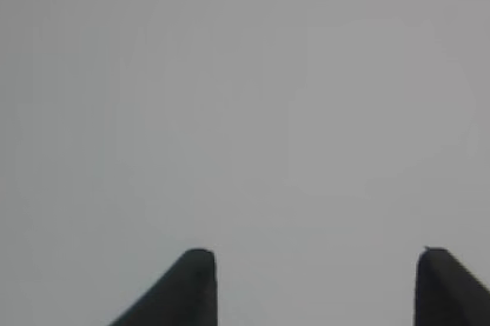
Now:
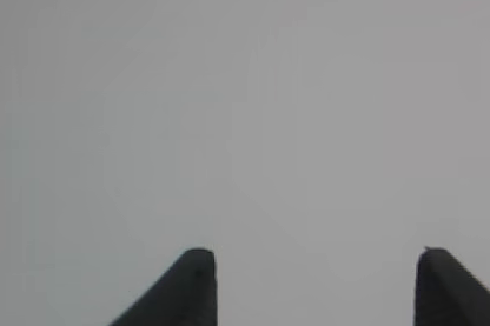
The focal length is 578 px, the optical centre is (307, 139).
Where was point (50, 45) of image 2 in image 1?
[97, 26]
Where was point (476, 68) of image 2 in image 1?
out of view
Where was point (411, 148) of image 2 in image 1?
out of view
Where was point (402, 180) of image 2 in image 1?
out of view
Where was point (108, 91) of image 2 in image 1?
[177, 59]
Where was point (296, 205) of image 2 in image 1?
[433, 129]
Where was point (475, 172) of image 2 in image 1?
out of view
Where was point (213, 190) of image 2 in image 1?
[330, 138]
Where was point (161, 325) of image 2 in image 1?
on the gripper
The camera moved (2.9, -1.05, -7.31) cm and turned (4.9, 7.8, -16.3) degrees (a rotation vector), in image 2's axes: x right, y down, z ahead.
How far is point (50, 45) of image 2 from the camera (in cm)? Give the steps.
Match in image 1: (97, 26)
Lens distortion: small
With the camera's turn undone = (97, 26) rotated by (-4.9, -7.8, 16.3) degrees = (44, 4)
Shift in y = 4 - 45 = -41 px
Pixels from centre = 4 - 139 = -135 px
Depth = (focal length * move down - pixels from centre * move ahead) / shift = (578 * (-1.05) - (-135) * (-7.31)) / (-41) = (-606.9 - 986.85) / (-41) = -1593.75 / (-41) = 38.9 cm
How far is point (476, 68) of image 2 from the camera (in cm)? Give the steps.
Match in image 1: out of view, so can't triangulate
Depth ≈ 48.0 cm
